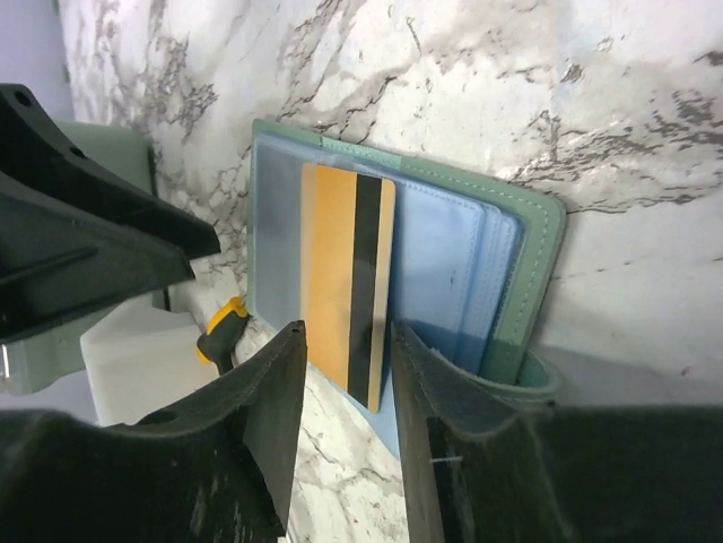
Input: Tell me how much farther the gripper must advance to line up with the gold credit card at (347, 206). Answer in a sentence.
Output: The fingertips would draw even with the gold credit card after a forward move of 0.038 m.
